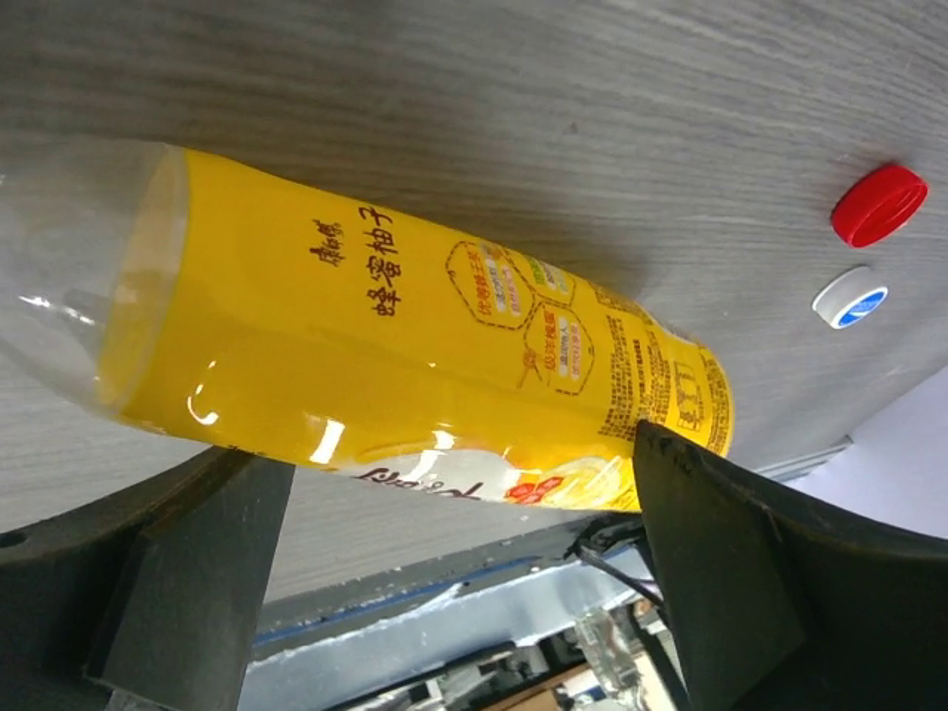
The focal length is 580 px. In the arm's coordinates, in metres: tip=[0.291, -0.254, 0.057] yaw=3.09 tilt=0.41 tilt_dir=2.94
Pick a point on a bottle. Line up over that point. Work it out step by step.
Bottle: pixel (202, 296)
Going straight down, the gripper lands at: (462, 429)
Error right in the picture ≈ -0.041 m
Error up in the picture ≈ 0.065 m
Picture right, in the arm's axes = (cos(yaw), sin(yaw)) = (cos(3.09), sin(3.09)) = (-0.999, 0.052)
Picture up, in the arm's axes = (-sin(yaw), cos(yaw)) = (-0.052, -0.999)
Move = error right × picture right + error up × picture up = -0.041 × (-0.999, 0.052) + 0.065 × (-0.052, -0.999) = (0.038, -0.067) m
Target = tip + move = (0.291, -0.254) + (0.038, -0.067) = (0.329, -0.321) m
Distance to move = √(0.038² + (-0.067)²) = 0.077 m
Lined up before the move (within 0.02 m)? 0.077 ≥ 0.02, so no
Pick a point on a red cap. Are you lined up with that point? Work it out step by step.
Red cap: pixel (883, 200)
Going straight down, the gripper lands at: (462, 429)
Error right in the picture ≈ 0.183 m
Error up in the picture ≈ -0.006 m (measured in the arm's xy plane; from this camera angle, the point appears above the landing spot)
Picture right, in the arm's axes = (cos(yaw), sin(yaw)) = (cos(3.09), sin(3.09)) = (-0.999, 0.052)
Picture up, in the arm's axes = (-sin(yaw), cos(yaw)) = (-0.052, -0.999)
Move = error right × picture right + error up × picture up = 0.183 × (-0.999, 0.052) + (-0.006) × (-0.052, -0.999) = (-0.183, 0.016) m
Target = tip + move = (0.291, -0.254) + (-0.183, 0.016) = (0.108, -0.238) m
Distance to move = √((-0.183)² + 0.016²) = 0.184 m
Lined up (within 0.02 m)? 0.184 ≥ 0.02, so no
